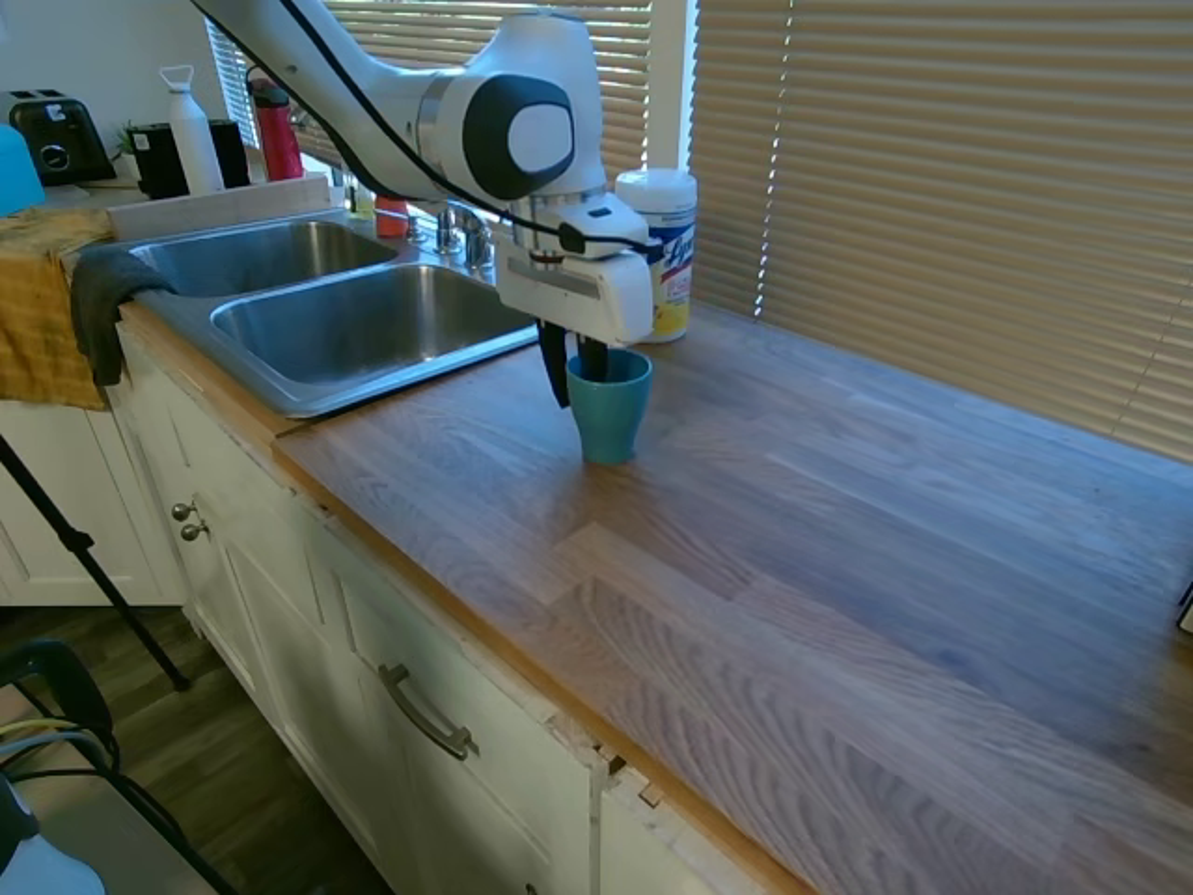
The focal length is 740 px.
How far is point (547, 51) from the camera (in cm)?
54.7
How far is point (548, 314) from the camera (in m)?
0.696
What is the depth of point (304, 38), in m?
0.497
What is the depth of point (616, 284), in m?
0.597
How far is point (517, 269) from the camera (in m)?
0.715
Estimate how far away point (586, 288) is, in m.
0.639
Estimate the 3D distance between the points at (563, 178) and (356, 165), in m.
0.163
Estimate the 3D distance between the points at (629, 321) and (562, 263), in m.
0.085
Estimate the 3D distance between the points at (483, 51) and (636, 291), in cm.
21.0
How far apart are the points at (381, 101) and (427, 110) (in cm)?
5.4
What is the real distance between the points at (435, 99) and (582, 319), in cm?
21.5
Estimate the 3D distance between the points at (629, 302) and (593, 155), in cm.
12.5
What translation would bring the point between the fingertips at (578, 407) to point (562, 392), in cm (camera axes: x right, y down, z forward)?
-1.7, -1.6, 0.8
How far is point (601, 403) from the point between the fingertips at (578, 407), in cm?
3.4
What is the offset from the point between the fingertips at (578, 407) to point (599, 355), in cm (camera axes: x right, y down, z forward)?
2.1, -4.5, -6.3
